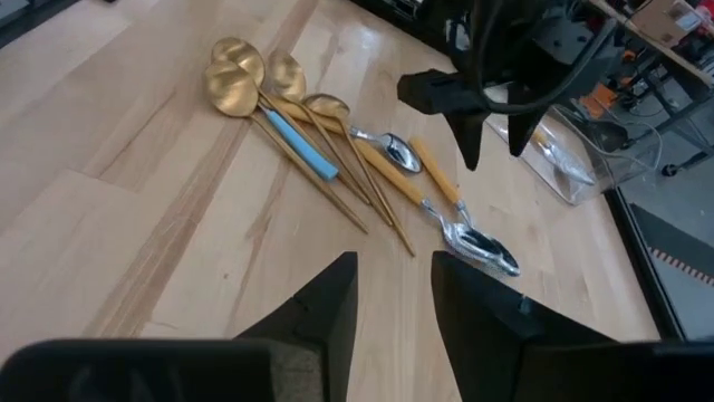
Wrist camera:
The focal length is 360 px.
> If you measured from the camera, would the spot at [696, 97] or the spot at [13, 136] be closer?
the spot at [13, 136]
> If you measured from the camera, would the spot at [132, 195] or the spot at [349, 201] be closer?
the spot at [132, 195]
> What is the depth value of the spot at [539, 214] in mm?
466 mm
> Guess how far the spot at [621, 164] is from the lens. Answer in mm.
478 mm
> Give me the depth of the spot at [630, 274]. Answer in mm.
485 mm
